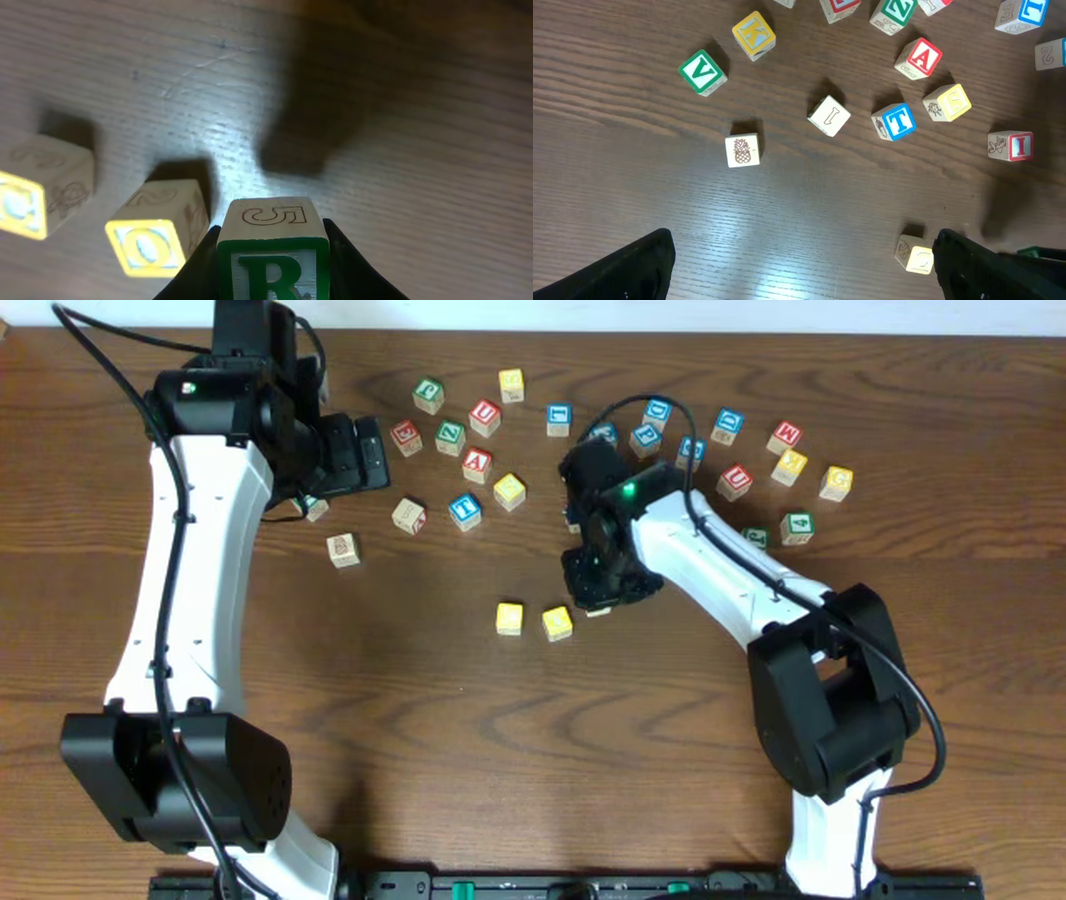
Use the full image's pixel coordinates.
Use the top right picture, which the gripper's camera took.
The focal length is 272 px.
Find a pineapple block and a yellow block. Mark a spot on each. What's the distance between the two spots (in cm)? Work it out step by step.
Pineapple block: at (742, 150), depth ≈ 26.1 cm
Yellow block: at (916, 255), depth ≈ 29.6 cm
Gap across the image ≈ 21.7 cm
Depth gap = 29.6 − 26.1 = 3.5 cm
Straight-line distance = √(gap across the image² + depth gap²) = √(21.7² + 3.5²) = 22.0 cm
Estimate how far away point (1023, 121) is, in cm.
32.6
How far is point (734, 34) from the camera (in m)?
0.247
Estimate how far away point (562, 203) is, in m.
0.276
